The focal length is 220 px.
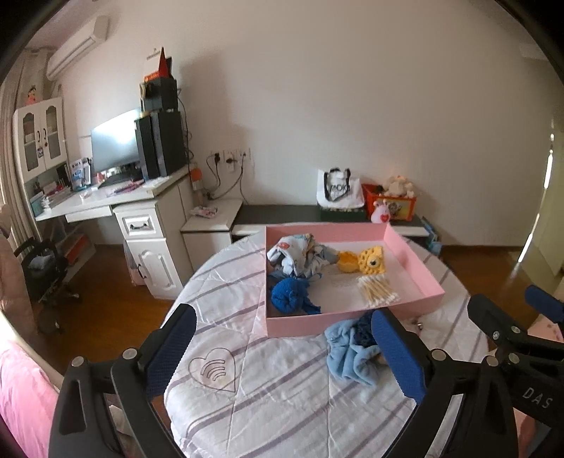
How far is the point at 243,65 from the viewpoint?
0.954 meters

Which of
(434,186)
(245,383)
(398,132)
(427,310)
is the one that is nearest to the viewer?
(245,383)

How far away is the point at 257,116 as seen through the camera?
3.746 feet

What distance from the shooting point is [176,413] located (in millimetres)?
191

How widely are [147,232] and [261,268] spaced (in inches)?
34.36

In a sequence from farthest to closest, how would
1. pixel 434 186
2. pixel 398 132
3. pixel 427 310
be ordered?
pixel 434 186 > pixel 398 132 > pixel 427 310

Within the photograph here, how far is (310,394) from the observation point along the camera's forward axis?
21.6cm

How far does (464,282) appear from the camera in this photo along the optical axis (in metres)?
1.320

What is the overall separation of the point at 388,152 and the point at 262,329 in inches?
55.20

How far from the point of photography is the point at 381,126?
3.746ft

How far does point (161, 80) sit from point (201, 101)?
32.2 centimetres

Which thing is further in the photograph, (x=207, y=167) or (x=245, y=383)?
(x=207, y=167)

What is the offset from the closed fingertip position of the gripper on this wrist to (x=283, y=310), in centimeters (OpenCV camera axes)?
(0.0, 5.0, 15.4)

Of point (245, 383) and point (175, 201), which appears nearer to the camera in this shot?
point (245, 383)

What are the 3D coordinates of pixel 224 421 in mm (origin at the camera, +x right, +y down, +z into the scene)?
(-67, 201, 184)

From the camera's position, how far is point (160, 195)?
95.5 cm

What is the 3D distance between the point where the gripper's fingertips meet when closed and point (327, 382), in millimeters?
173

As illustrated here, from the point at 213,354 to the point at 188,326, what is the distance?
0.670 ft

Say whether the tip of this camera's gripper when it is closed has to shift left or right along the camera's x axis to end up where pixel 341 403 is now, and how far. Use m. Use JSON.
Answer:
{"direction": "right", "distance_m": 0.069}

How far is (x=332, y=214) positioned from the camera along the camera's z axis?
4.221 feet

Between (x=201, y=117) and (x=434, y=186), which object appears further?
(x=434, y=186)

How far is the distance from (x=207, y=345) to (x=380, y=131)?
4.766 ft

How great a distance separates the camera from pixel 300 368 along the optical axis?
0.810 ft

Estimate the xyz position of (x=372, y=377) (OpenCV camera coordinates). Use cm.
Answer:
(10.7, 15.8, 21.2)

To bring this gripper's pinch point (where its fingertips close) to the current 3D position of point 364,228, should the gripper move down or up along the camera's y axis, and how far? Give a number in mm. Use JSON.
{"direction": "up", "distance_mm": 76}

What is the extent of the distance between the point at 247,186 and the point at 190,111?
0.654 metres

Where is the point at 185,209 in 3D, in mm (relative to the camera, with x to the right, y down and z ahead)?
(-591, -228, 1220)
